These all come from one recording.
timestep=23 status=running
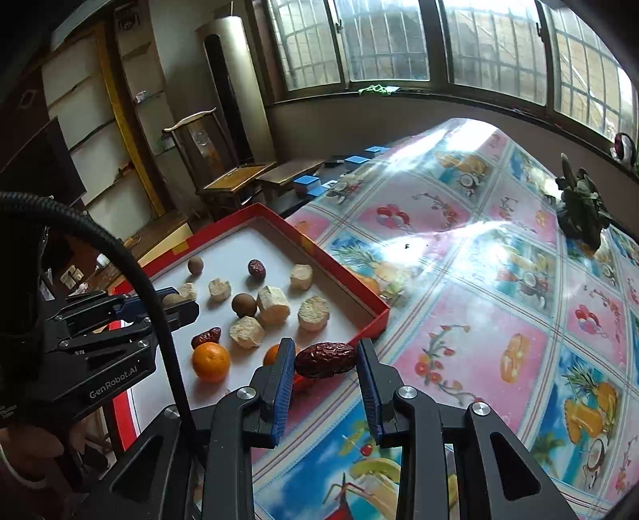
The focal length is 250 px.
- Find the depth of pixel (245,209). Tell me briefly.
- In camera coordinates, pixel (245,209) has a depth of 340 mm.
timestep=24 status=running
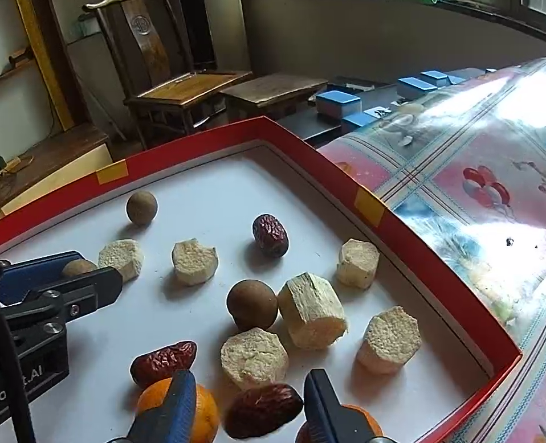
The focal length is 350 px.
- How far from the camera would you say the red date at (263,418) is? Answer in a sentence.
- Looking through the camera, the red date at (263,418) is about 104 mm away.
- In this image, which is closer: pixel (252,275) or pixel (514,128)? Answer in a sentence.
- Pixel (252,275) and pixel (514,128) differ in depth, and the closer of them is pixel (252,275).
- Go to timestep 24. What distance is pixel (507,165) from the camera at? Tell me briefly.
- Pixel (507,165) sits 262 mm from the camera.
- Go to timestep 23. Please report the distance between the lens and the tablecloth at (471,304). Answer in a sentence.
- Seen from the camera, the tablecloth at (471,304) lies at a depth of 212 mm.
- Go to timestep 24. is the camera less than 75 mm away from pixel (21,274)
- No
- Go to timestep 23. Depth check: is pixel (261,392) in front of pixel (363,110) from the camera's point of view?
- Yes
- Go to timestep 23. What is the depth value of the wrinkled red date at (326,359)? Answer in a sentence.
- From the look of it, the wrinkled red date at (326,359) is 114 mm from the camera.
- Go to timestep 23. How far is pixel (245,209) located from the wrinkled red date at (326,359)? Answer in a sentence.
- Measured in 3D, the distance from pixel (245,209) to the wrinkled red date at (326,359) is 293 mm.
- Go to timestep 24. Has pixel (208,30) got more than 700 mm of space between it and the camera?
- Yes
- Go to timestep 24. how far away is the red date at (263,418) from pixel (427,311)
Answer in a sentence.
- Measured in 3D, the distance from pixel (427,311) to the red date at (263,418) is 115 mm.
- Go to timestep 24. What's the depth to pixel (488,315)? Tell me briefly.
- Pixel (488,315) appears at a camera distance of 142 mm.
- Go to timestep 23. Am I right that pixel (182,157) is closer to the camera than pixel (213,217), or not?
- Yes
